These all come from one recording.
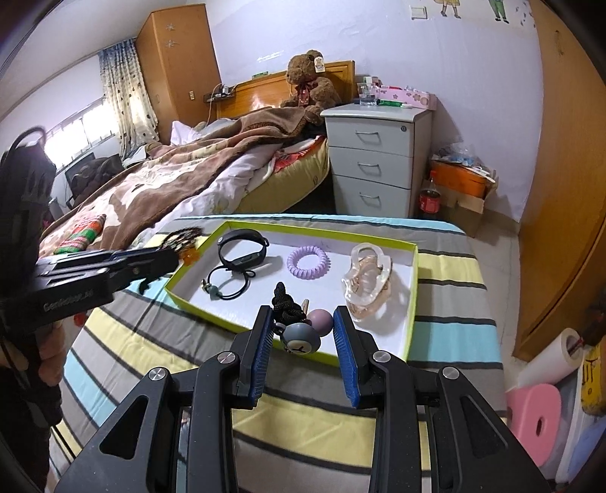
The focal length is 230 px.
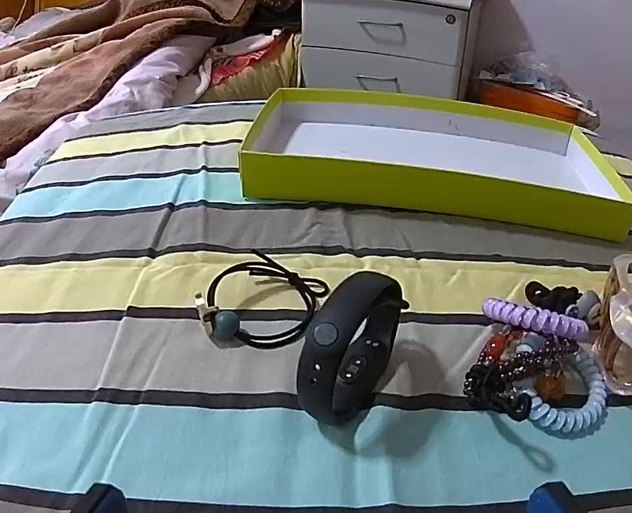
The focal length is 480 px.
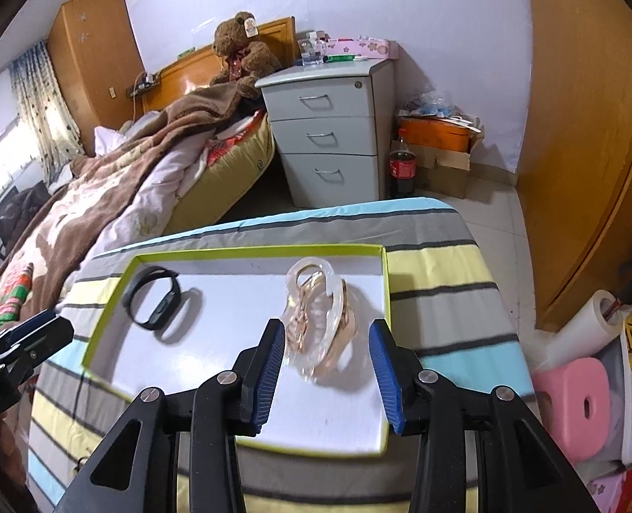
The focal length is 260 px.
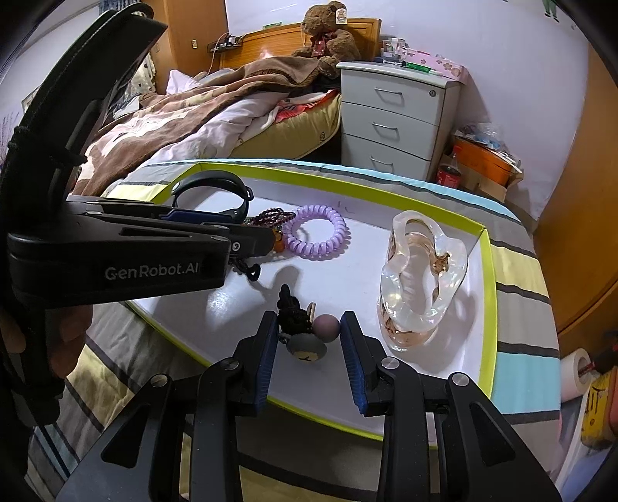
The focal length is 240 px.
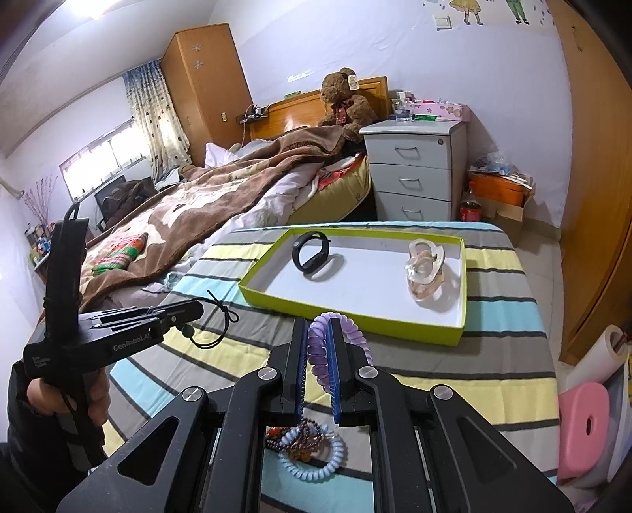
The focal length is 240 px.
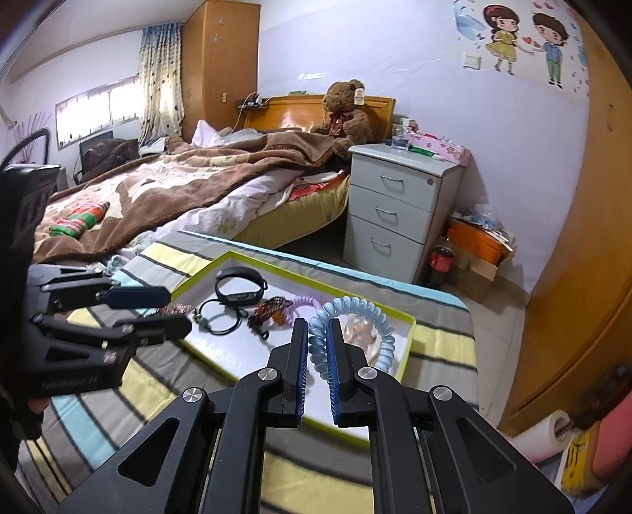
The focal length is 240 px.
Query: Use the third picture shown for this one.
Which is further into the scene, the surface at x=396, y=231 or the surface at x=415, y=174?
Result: the surface at x=415, y=174
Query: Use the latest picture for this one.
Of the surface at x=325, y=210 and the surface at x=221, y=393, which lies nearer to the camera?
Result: the surface at x=221, y=393
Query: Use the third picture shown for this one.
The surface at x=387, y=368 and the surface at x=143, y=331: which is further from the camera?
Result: the surface at x=143, y=331
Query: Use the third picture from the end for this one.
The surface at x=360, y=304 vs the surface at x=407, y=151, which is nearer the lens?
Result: the surface at x=360, y=304
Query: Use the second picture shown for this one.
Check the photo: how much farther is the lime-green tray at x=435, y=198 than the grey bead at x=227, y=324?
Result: 3.4 inches
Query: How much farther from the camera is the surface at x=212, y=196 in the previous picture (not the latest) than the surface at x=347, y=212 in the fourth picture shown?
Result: 35.3 inches
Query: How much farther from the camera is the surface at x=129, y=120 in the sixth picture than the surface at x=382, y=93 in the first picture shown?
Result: 30.9 inches
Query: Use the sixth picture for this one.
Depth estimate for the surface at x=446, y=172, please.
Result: 29.3 inches
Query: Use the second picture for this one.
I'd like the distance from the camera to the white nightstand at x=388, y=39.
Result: 40.3 inches
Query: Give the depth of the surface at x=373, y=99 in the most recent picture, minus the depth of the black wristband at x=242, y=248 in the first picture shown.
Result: 29.4 inches
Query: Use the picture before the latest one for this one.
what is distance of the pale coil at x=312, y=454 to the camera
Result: 6.3 inches
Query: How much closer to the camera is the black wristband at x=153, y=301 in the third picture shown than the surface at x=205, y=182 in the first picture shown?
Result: 20.6 inches
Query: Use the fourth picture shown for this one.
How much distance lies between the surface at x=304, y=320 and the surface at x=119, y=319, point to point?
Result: 6.0 inches
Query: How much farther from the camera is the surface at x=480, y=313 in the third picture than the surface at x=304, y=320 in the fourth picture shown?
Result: 2.5 inches
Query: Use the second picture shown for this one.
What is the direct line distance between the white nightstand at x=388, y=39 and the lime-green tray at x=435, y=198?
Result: 34.2 inches
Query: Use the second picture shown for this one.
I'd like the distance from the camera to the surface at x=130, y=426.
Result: 7.0 inches
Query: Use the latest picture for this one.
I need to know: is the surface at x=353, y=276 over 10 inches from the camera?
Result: yes
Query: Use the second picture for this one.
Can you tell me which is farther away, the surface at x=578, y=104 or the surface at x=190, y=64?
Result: the surface at x=578, y=104
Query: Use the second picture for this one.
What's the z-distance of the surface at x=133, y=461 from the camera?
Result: 6.5 inches
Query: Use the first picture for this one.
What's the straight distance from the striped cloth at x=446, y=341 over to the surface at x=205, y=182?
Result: 33.0 inches
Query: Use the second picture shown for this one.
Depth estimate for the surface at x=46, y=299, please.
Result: 9.5 inches
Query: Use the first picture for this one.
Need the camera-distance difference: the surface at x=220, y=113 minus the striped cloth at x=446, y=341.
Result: 65.5 inches
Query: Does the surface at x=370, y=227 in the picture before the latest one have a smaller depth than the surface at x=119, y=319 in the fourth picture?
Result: no
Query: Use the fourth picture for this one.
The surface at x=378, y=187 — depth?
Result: 8.8 inches
